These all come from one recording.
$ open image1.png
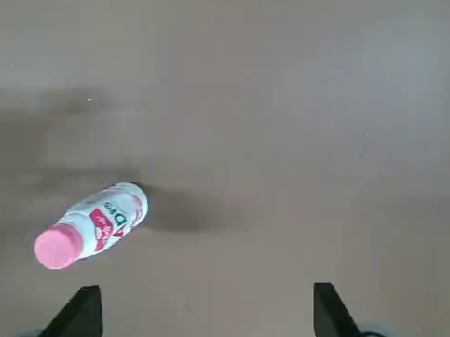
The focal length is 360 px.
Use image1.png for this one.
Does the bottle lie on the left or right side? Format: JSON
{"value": "left"}
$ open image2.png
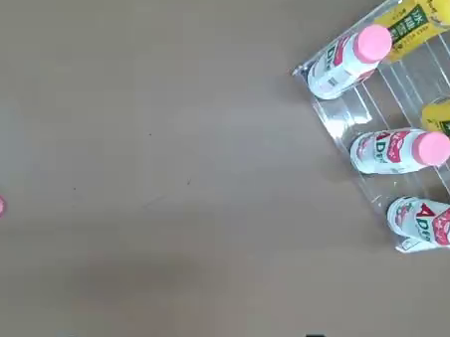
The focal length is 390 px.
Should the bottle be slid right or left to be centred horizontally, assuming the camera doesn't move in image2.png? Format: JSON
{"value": "left"}
